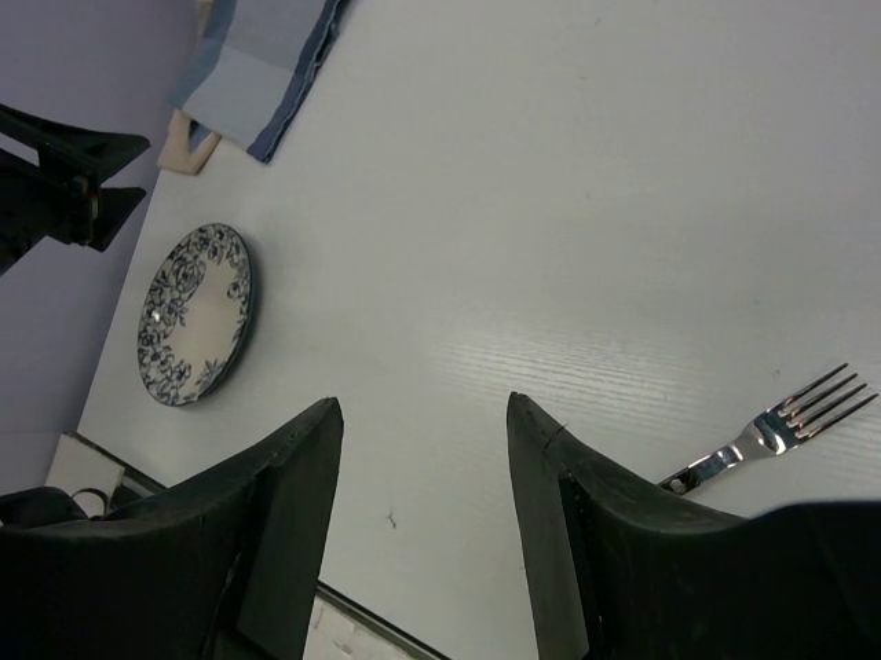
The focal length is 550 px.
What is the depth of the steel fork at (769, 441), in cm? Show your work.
Physical span ≈ 2.2 cm
Endpoints: (755, 418), (777, 454)
Span in pixels = √((777 - 755)² + (454 - 418)²) = 42 px
Distance = focal length × physical span / span in pixels = 550 × 2.2 / 42 = 28.8 cm
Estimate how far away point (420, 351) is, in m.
0.452
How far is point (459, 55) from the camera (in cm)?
49.6
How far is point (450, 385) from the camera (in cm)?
42.8
